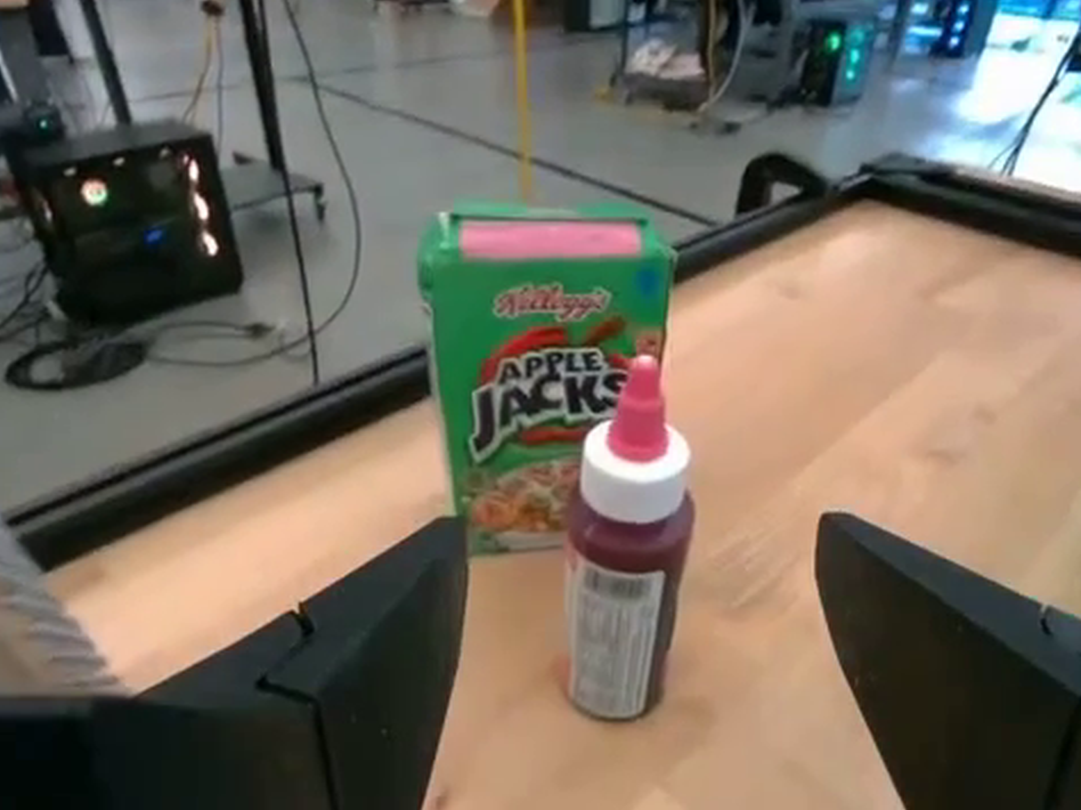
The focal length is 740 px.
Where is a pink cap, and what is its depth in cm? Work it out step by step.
Pixel: (639, 423)
Edges: (637, 357), (637, 462)
Apparent size = 462 − 357 = 105 px
Real size ≈ 2.6 cm
Distance = focal length × real size / apparent size = 740 × 2.6 / 105 = 18.3 cm
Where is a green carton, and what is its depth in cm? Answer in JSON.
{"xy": [546, 370], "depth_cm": 24.2}
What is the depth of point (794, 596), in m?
0.272
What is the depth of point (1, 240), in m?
2.445
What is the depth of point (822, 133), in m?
3.924
